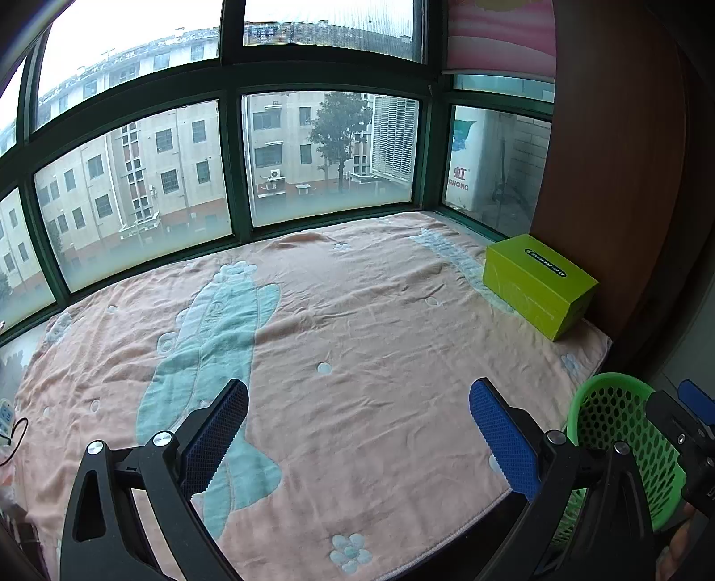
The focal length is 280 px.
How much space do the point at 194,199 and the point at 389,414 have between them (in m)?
0.66

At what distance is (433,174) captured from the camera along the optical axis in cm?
84.7

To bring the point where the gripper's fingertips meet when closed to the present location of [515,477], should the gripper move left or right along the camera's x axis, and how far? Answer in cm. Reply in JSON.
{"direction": "right", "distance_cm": 5.1}

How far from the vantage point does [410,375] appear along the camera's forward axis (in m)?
0.35

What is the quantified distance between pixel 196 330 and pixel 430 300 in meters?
0.42

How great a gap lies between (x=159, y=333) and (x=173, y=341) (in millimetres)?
45

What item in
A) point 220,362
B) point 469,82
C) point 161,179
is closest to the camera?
point 220,362

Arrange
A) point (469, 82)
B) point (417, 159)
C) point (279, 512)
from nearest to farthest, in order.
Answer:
point (279, 512) → point (469, 82) → point (417, 159)

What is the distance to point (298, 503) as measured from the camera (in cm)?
21.6

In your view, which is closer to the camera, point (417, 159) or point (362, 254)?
point (362, 254)

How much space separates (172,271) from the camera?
56.0cm

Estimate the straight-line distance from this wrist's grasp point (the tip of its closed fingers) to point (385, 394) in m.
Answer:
0.22

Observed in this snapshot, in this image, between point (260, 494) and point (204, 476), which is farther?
point (260, 494)

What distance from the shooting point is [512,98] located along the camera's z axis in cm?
49.3

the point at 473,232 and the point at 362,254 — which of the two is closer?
the point at 362,254

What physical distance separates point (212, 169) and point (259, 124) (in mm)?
162

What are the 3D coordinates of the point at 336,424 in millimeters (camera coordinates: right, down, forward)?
(-24, 139, 295)

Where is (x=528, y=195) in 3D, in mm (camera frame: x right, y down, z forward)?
(774, -489, 994)

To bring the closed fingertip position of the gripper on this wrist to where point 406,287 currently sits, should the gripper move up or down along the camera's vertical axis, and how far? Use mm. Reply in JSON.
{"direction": "up", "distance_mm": 66}

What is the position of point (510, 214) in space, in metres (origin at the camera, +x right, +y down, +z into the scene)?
(0.705, -0.411, 1.077)

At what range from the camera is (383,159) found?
0.79 meters

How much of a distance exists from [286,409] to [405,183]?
0.83 m

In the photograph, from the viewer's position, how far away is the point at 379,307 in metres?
0.47

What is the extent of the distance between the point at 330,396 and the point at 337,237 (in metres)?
0.47

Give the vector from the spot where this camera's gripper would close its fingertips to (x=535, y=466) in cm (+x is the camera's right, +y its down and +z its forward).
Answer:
(5.2, 1.2, -7.4)

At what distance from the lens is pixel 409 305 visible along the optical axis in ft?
1.56

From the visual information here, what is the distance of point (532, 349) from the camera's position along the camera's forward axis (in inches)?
14.97
